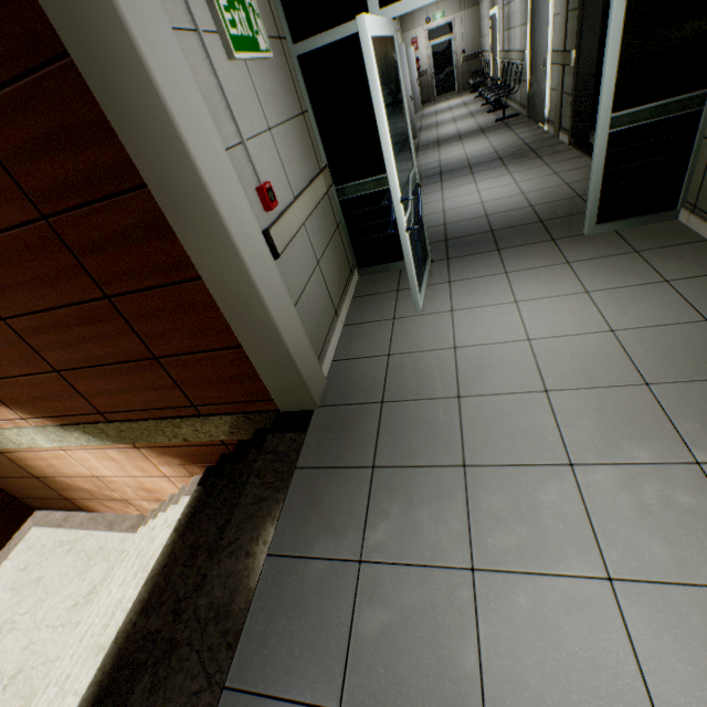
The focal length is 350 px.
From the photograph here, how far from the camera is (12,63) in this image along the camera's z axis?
4.78ft

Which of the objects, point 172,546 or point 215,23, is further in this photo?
point 172,546

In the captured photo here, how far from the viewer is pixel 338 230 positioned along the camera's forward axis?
3.55 metres

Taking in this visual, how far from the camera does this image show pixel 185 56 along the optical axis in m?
1.62

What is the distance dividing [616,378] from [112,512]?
5.67 m

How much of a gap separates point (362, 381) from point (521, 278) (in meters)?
1.71

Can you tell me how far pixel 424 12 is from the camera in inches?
552

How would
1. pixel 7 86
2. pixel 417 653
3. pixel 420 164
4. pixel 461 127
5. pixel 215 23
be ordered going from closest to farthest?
pixel 417 653 < pixel 7 86 < pixel 215 23 < pixel 420 164 < pixel 461 127

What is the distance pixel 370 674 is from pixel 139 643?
1469mm

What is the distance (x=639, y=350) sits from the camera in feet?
7.04

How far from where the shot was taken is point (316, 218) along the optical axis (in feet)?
9.84

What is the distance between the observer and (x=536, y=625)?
1.31m

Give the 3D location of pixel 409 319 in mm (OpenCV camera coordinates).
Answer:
(485, -293, 3072)

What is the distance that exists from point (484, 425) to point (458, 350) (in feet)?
2.32

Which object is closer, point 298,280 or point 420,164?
point 298,280

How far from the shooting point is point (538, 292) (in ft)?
9.41

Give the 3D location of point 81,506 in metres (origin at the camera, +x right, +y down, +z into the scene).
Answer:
(-3.60, 2.02, 4.67)

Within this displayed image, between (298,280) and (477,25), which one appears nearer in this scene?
(298,280)

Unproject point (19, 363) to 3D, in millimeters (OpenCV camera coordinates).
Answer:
(-2664, 84, 2818)

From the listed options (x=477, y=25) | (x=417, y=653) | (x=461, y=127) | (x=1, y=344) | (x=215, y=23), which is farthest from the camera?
(x=477, y=25)

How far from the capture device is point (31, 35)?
1.38 m

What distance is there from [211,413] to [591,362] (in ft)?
8.88

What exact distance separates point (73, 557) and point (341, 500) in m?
4.38
